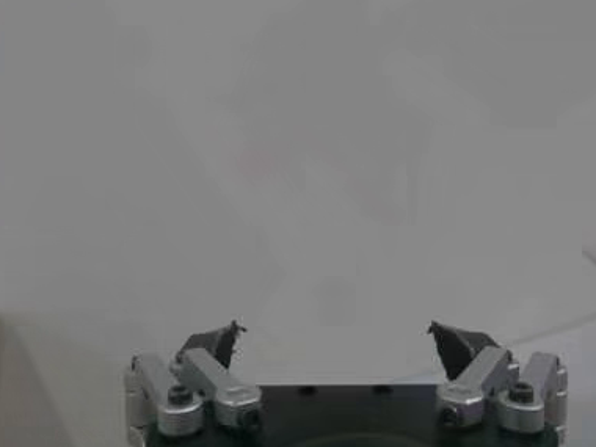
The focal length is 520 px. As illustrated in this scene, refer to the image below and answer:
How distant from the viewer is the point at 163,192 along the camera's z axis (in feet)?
2.03

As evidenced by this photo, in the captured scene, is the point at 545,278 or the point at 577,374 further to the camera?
the point at 545,278

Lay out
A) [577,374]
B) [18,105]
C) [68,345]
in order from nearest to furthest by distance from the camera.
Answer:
[577,374], [18,105], [68,345]

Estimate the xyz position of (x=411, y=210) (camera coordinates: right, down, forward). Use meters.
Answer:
(0.137, -0.015, 0.619)

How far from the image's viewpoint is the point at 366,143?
60.3 cm

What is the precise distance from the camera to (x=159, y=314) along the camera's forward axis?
65.1cm

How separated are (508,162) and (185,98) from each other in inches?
15.22

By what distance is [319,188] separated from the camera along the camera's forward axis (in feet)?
2.02

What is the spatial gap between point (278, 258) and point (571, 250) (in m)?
0.36

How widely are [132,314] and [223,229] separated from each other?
0.16m

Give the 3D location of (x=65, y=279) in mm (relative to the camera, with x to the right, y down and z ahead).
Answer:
(-288, 70, 642)

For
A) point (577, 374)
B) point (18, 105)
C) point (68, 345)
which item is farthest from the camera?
point (68, 345)

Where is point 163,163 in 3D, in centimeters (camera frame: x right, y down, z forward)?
(-15.8, -7.0, 61.1)

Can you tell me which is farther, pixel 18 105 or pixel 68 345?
pixel 68 345

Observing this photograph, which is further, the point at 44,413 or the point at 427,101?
the point at 44,413

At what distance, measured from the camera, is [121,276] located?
64.1 centimetres

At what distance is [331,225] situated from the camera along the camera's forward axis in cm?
62.4

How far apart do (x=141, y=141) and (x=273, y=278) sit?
8.88 inches

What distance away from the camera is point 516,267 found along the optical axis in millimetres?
631

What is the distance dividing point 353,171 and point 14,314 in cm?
45.8

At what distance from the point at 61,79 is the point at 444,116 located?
1.456ft

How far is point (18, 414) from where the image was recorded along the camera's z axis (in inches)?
26.97

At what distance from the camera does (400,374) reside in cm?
66.1
